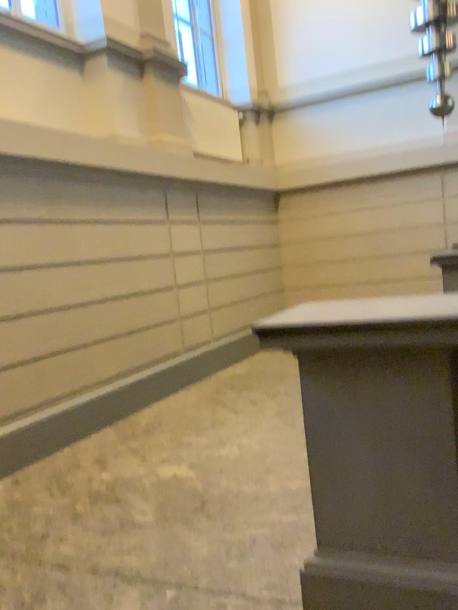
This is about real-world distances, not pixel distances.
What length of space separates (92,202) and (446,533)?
370 centimetres

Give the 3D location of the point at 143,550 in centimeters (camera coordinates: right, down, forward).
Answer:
(-35, 101, 245)

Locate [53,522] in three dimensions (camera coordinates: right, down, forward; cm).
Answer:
(-84, 103, 283)

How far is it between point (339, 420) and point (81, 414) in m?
2.97

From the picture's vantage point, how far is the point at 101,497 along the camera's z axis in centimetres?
307

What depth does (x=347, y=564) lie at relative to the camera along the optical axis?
1.67m

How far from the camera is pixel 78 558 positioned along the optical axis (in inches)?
96.1

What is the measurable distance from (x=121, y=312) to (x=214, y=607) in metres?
3.09

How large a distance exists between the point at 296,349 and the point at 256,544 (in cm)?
114

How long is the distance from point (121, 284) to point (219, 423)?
4.70 feet

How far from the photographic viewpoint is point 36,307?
3960 mm

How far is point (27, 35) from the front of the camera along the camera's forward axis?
4.62m

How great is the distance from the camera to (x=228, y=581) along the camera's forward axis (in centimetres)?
215

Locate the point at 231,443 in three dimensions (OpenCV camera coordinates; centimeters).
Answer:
(2, 86, 374)

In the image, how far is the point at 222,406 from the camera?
15.5 feet

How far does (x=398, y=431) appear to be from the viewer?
1.59m

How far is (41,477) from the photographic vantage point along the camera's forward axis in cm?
349

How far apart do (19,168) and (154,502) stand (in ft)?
7.61
